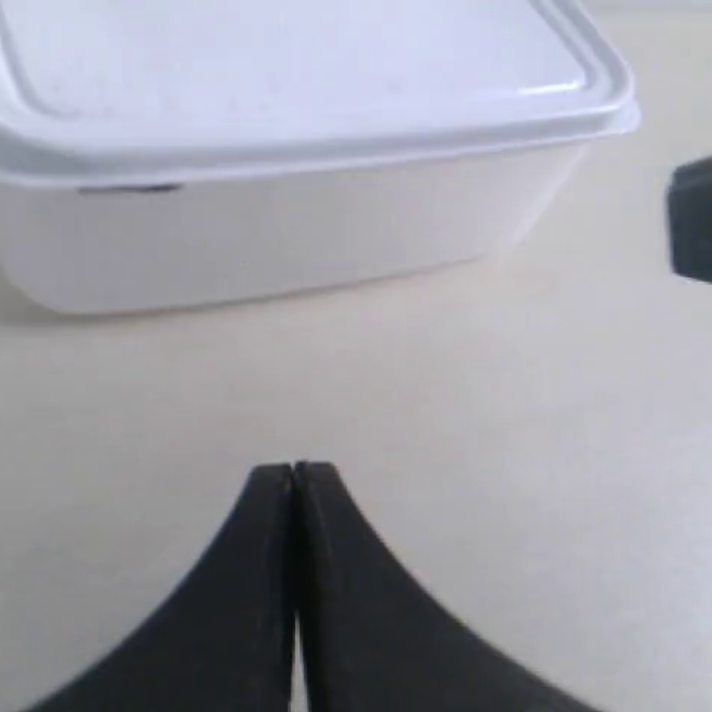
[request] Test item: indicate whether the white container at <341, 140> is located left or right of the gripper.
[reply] Right.
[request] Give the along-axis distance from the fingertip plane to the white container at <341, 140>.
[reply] 7 cm.
